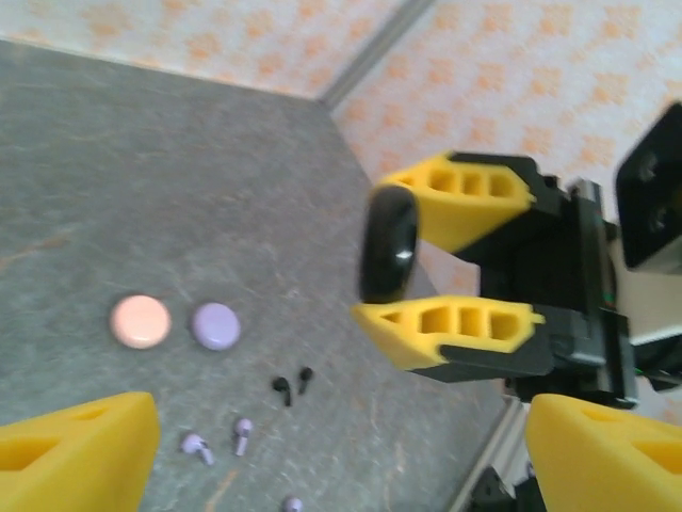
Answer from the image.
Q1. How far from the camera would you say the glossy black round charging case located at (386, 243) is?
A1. I'd estimate 5.7 inches.

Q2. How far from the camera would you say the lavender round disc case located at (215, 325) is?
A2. I'd estimate 16.6 inches.

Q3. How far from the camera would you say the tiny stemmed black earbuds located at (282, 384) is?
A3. I'd estimate 17.9 inches.

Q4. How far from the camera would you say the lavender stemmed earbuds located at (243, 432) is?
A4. I'd estimate 15.6 inches.

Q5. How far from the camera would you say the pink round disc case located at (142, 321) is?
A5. I'd estimate 14.7 inches.

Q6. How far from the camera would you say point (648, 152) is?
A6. I'd estimate 5.5 inches.

